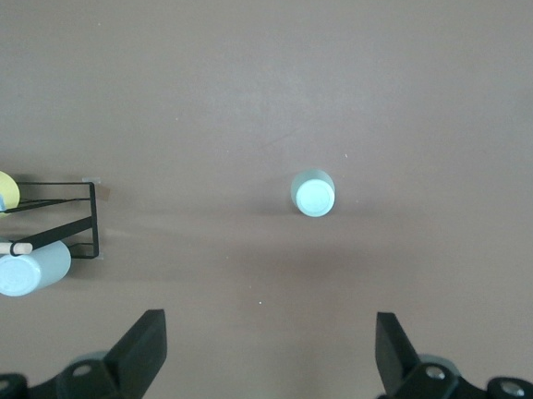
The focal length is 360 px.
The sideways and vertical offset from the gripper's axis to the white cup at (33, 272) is 13 inches left and 3 inches down.
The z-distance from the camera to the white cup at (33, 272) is 18 inches.
